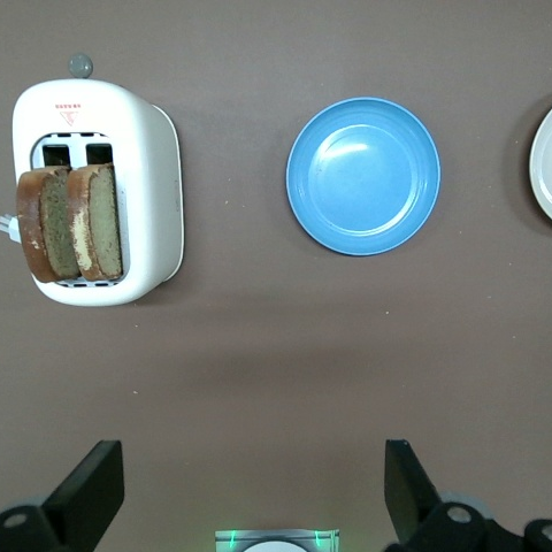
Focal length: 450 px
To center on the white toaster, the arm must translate left.
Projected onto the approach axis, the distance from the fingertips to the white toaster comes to 29.1 cm.
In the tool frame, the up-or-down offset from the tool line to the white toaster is 14.3 cm up.
